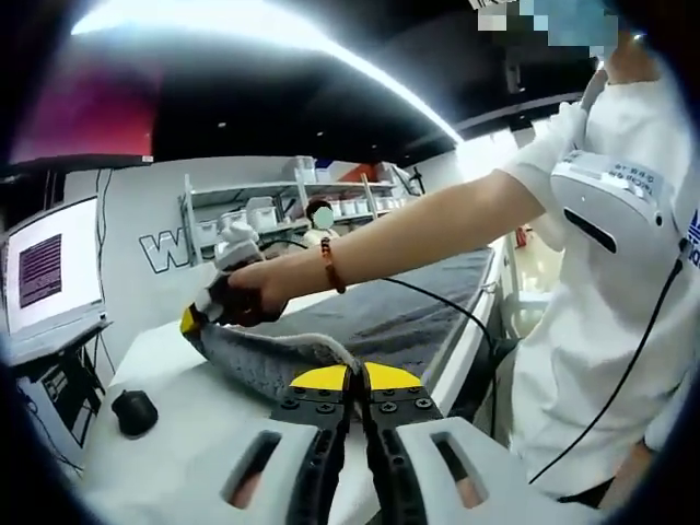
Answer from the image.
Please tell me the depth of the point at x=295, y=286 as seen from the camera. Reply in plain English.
From the lens, the point at x=295, y=286 is about 274 mm away.

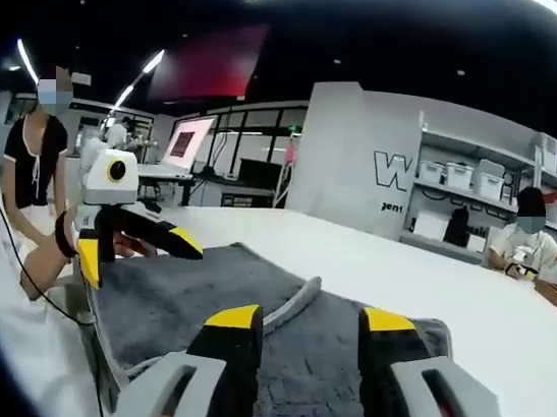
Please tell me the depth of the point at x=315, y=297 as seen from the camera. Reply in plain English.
From the lens, the point at x=315, y=297 is about 318 mm away.

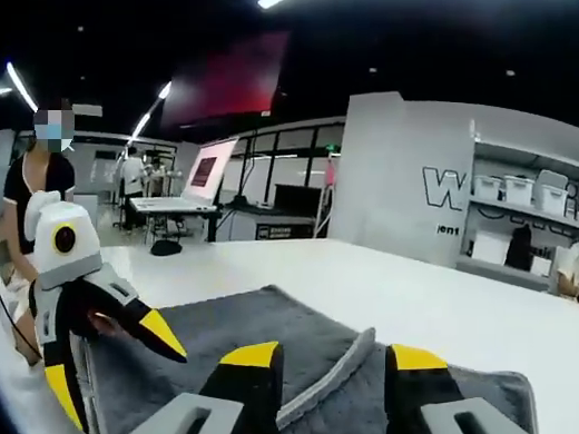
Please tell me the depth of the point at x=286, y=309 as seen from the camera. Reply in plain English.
From the lens, the point at x=286, y=309 is about 359 mm away.

